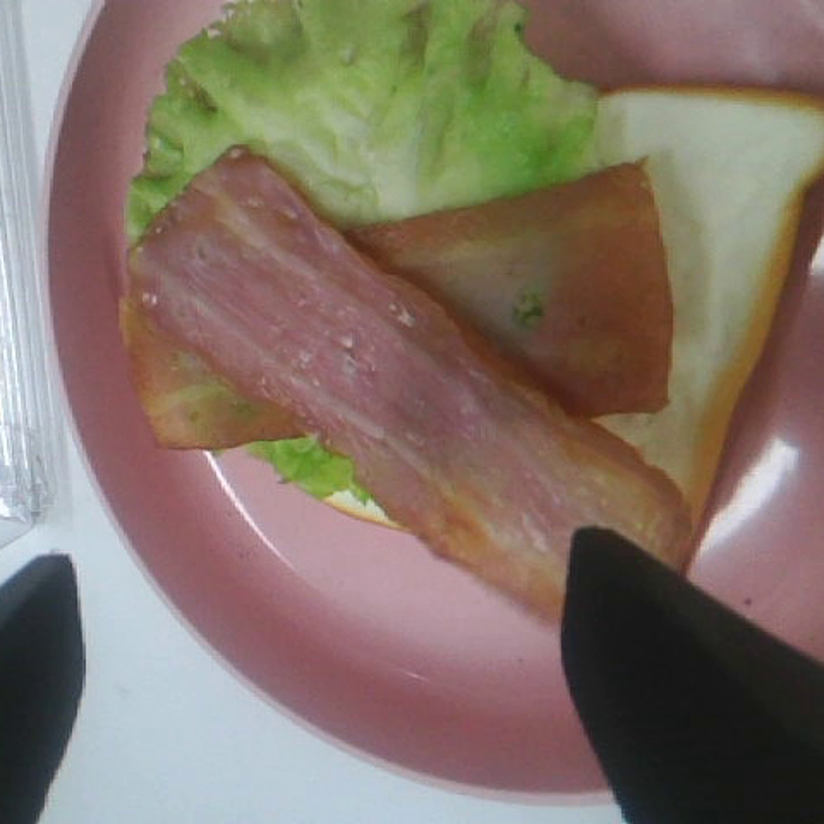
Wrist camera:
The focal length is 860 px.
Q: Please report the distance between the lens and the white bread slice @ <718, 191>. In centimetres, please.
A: 14.5 centimetres
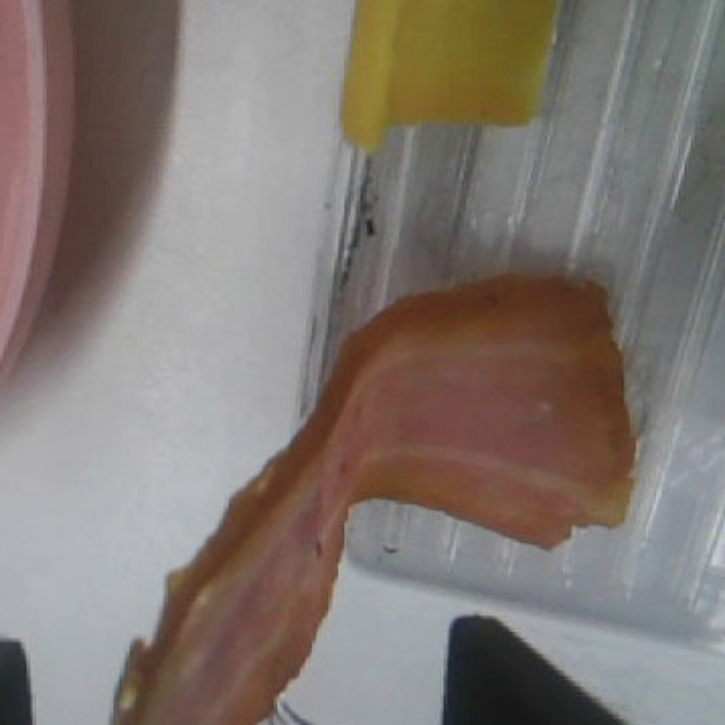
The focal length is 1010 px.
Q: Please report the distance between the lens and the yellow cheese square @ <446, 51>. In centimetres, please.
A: 14.2 centimetres
